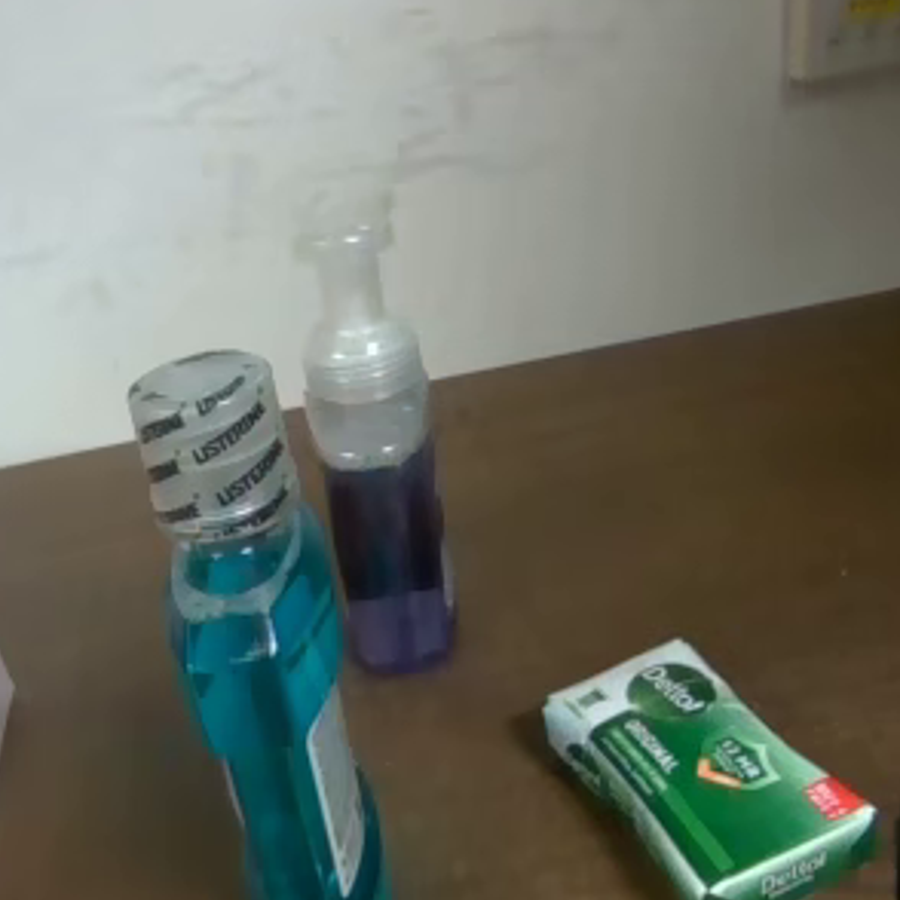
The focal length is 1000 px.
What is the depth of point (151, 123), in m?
0.545
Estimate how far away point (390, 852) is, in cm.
31.1
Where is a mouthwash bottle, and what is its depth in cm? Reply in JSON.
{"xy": [258, 626], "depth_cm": 21.2}
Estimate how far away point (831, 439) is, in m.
0.490
